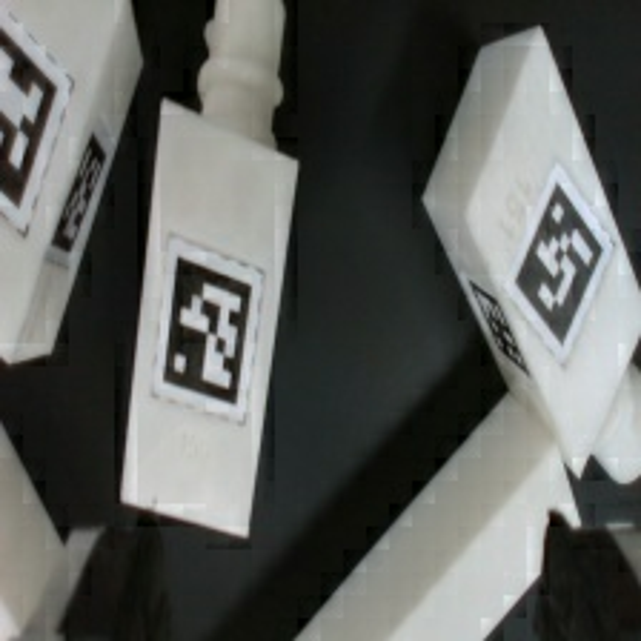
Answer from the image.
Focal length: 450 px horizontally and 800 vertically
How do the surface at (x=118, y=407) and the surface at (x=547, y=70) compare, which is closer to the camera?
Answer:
surface at (x=547, y=70)
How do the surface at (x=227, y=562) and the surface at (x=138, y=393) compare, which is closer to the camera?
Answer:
surface at (x=138, y=393)
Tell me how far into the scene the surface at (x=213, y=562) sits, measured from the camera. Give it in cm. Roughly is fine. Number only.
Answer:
17
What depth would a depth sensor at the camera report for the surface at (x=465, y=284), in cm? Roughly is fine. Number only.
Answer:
16
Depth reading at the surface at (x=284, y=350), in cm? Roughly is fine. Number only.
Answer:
16
